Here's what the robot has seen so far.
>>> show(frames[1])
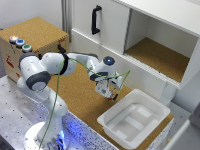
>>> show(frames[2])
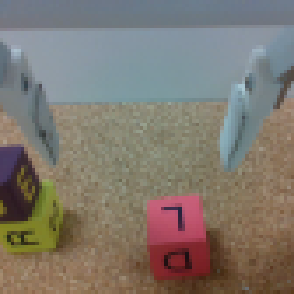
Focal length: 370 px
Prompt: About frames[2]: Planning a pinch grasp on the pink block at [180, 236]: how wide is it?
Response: The pink block at [180, 236] is roughly 0.031 meters across.

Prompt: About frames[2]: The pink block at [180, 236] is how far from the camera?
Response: The pink block at [180, 236] lies at roughly 0.206 meters from the camera.

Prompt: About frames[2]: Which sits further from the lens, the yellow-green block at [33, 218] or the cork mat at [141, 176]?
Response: Comparing the yellow-green block at [33, 218] and the cork mat at [141, 176], the more distant object is the cork mat.

